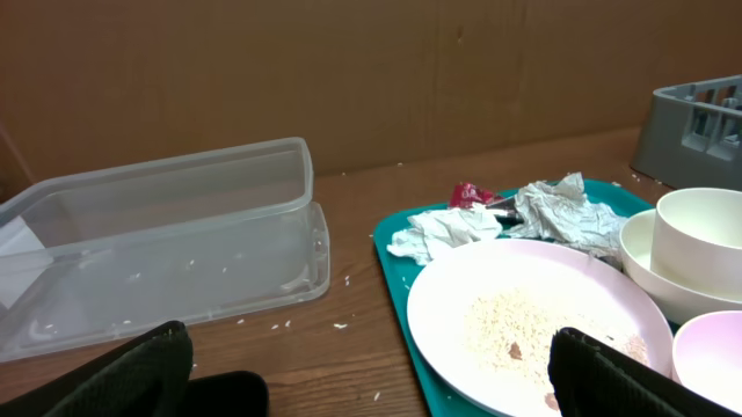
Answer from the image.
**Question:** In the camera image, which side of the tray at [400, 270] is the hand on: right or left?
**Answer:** left

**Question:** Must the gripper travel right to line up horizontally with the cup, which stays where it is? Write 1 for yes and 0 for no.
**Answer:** 1

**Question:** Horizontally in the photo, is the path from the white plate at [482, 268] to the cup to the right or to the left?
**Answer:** right

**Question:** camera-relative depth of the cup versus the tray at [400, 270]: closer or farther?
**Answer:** closer

